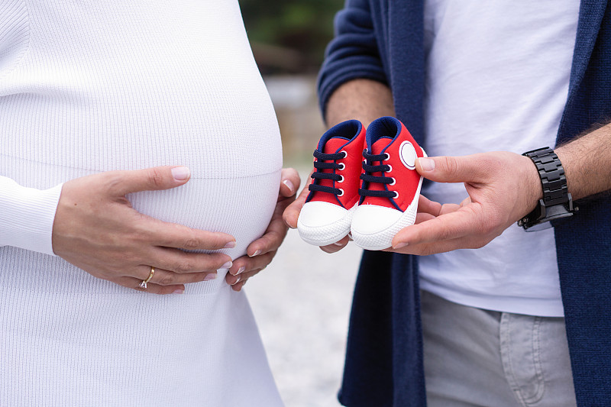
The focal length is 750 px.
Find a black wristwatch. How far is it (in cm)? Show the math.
Pixel: (551, 192)
Edge pixels: (547, 227), (550, 148)
Apparent span = sqrt((550 - 547)**2 + (227 - 148)**2) = 79 px
Actual span ~ 7.1 cm
Distance from the camera = focal length * actual span / apparent span = 750 * 7.1 / 79 = 67.4 cm
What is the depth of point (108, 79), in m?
0.630
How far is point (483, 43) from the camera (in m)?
0.772
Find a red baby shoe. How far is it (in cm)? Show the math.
Pixel: (387, 184)
Edge pixels: (376, 250), (398, 120)
Apparent span = sqrt((398 - 376)**2 + (250 - 120)**2) = 132 px
Actual span ~ 11.8 cm
Distance from the camera = focal length * actual span / apparent span = 750 * 11.8 / 132 = 67.0 cm
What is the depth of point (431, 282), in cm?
82.9
